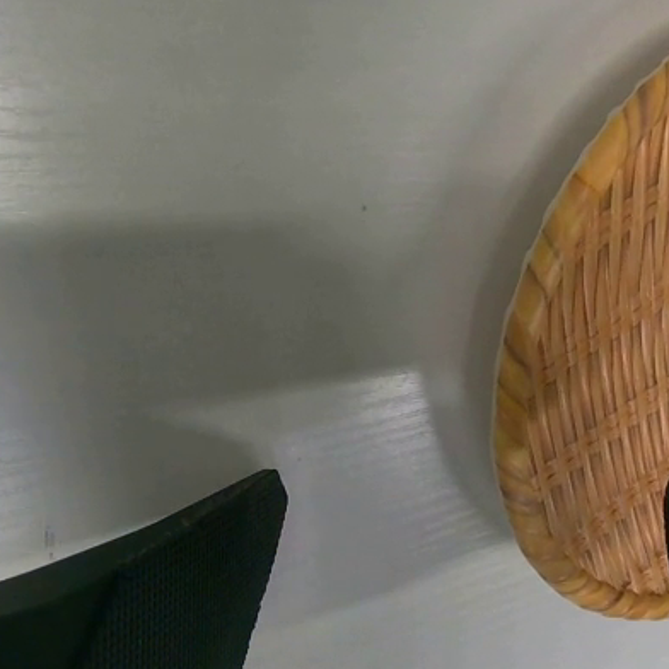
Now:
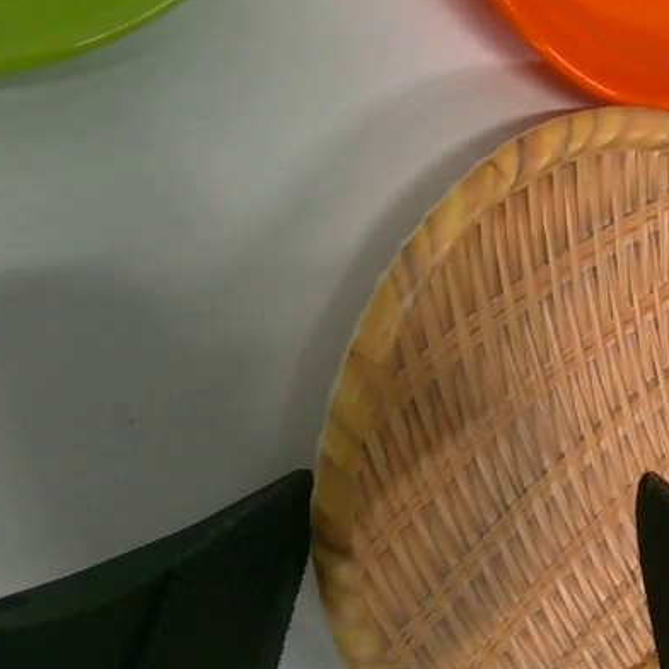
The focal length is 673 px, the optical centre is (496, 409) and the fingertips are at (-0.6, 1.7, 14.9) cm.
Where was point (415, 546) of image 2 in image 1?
[574, 389]
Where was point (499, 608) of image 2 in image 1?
[627, 476]
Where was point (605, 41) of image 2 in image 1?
out of view
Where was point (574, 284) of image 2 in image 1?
out of view
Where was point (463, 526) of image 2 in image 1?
[615, 386]
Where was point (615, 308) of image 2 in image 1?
out of view
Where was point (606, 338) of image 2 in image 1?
out of view
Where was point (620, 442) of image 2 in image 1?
out of view
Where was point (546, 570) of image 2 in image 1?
out of view
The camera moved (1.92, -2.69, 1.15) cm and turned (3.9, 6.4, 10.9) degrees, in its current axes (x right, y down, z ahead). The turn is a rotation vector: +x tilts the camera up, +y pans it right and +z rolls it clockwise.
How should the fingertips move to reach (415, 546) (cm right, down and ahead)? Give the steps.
Same point in image 1: (574, 389)
Lens distortion: small
With the camera's turn undone = (574, 389) rotated by (-3.9, -6.4, -10.9) degrees = (498, 427)
Parallax in y = 427 - 546 = -119 px
Pixels from centre = 427 - 409 = 18 px
Depth = (focal length * move down - pixels from centre * move ahead) / parallax = (673 * (-2.69) - 18 * 1.15) / (-119) = (-1810.37 - 20.7) / (-119) = -1831.07 / (-119) = 15.4 cm
Right of the camera = (x - centre x) * depth / focal length = (415 - 496) * 15.4 / 673 = -1.9 cm
Down from the camera = (y - centre y) * depth / focal length = (546 - 409) * 15.4 / 673 = 3.1 cm
From the fingertips = (right, down, depth) - fingertips = (-1.9, 3.1, 15.4) - (-0.6, 1.7, 14.9) = (-1.3, 1.4, 0.5) cm
Would closing now pinch that exact spot? maybe
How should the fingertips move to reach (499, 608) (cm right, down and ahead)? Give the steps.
Same point in image 1: (627, 476)
Lens distortion: small
With the camera's turn undone = (627, 476) rotated by (-3.9, -6.4, -10.9) degrees = (566, 502)
Parallax in y = 502 - 608 = -106 px
Pixels from centre = 502 - 409 = 93 px
Depth = (focal length * move down - pixels from centre * move ahead) / parallax = (673 * (-2.69) - 93 * 1.15) / (-106) = (-1810.37 - 106.95) / (-106) = -1917.32 / (-106) = 18.1 cm
Right of the camera = (x - centre x) * depth / focal length = (499 - 496) * 18.1 / 673 = 0.1 cm
Down from the camera = (y - centre y) * depth / focal length = (608 - 409) * 18.1 / 673 = 5.4 cm
From the fingertips = (right, down, depth) - fingertips = (0.1, 5.4, 18.1) - (-0.6, 1.7, 14.9) = (0.7, 3.7, 3.2) cm
Would closing now pinch that exact spot? no
